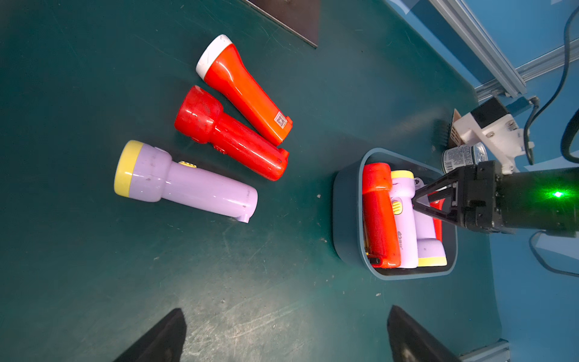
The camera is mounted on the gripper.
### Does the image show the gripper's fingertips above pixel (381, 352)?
Yes

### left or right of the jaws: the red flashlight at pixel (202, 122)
Left

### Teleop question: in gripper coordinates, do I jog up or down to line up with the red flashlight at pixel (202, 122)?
Up

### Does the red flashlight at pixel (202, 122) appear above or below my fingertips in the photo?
Above

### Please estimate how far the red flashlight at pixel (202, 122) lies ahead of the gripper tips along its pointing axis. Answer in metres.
0.134 metres

